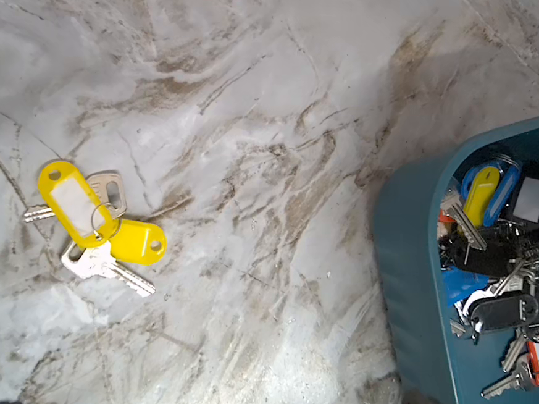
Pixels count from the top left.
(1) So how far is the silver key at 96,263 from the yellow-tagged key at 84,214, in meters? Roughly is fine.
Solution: 0.03 m
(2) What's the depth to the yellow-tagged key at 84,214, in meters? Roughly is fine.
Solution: 0.22 m
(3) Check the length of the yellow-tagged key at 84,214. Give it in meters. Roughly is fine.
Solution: 0.05 m
